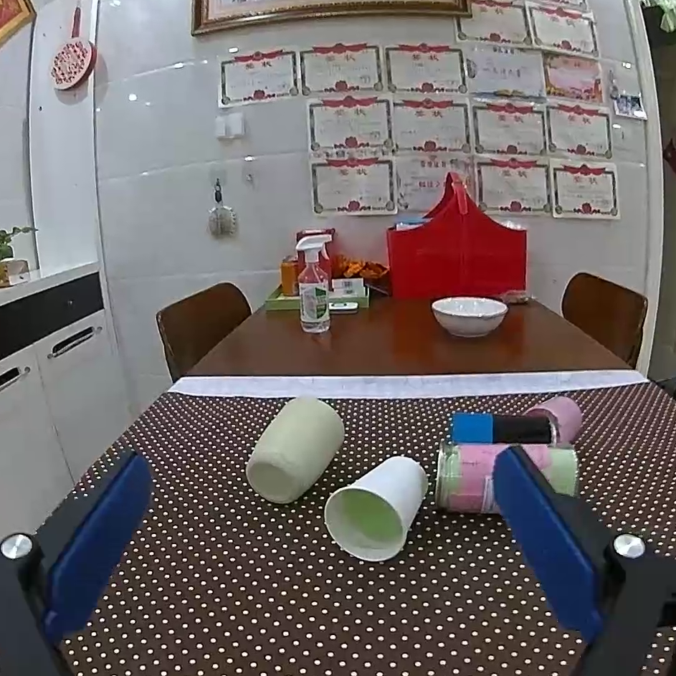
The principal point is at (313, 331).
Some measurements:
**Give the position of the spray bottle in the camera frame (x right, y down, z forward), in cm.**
(0.2, -6.5, 96.2)

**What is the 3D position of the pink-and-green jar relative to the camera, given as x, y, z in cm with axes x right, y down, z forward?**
(13.5, 13.7, 34.9)

